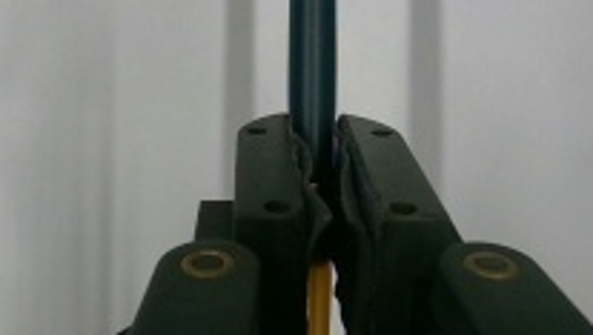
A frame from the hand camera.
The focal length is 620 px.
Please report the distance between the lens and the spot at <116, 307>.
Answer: The camera is separated from the spot at <116, 307> by 0.165 m.
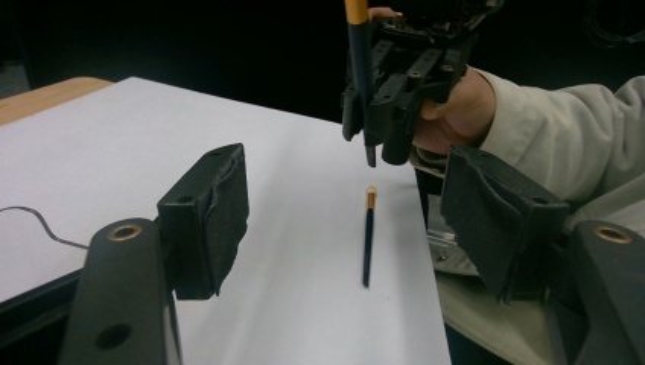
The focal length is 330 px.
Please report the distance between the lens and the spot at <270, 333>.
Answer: The camera is separated from the spot at <270, 333> by 0.229 m.
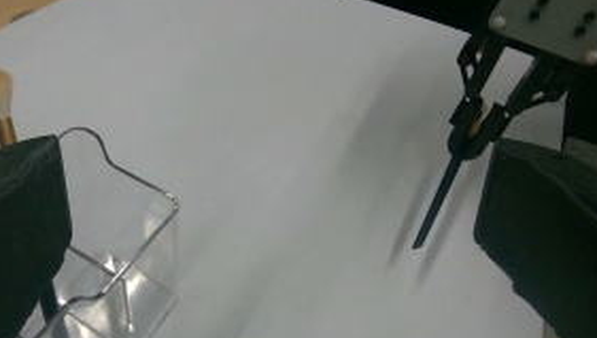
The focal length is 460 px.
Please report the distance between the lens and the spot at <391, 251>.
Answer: The camera is separated from the spot at <391, 251> by 0.315 m.
